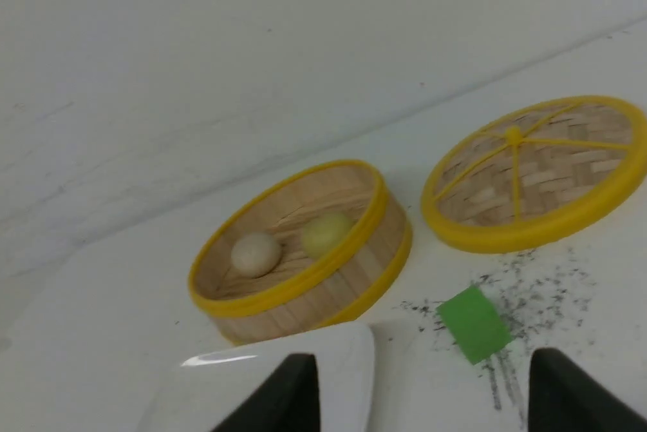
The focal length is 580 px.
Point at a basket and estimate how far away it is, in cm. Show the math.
Position in the image: (312, 294)
Endpoints: (211, 318), (395, 200)
Size in the image = sqrt((395 - 211)**2 + (318 - 200)**2) = 219 px
Actual size ~ 20.0 cm
Distance = focal length * actual size / size in the image = 580 * 20.0 / 219 = 53.0 cm
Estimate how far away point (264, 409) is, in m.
0.092
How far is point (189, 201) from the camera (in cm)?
99.8
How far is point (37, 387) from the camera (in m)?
0.713
